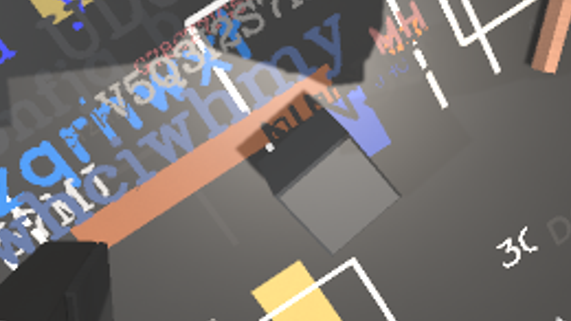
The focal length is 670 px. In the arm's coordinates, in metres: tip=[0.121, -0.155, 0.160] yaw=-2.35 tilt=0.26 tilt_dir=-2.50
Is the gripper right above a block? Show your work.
Block: pixel (328, 181)
Spot straight below the gripper: (262, 128)
Error right in the picture ≈ 0.012 m
Error up in the picture ≈ -0.006 m
Picture right, in the arm's axes = (cos(yaw), sin(yaw)) = (cos(-2.35), sin(-2.35)) = (-0.703, -0.711)
Picture up, in the arm's axes = (-sin(yaw), cos(yaw)) = (0.711, -0.703)
Move = error right × picture right + error up × picture up = 0.012 × (-0.703, -0.711) + (-0.006) × (0.711, -0.703) = (-0.013, -0.004) m
Target = tip + move = (0.121, -0.155) + (-0.013, -0.004) = (0.108, -0.159) m
Distance to move = √((-0.013)² + (-0.004)²) = 0.014 m
Lined up (within 0.02 m)? 0.014 < 0.02, so yes
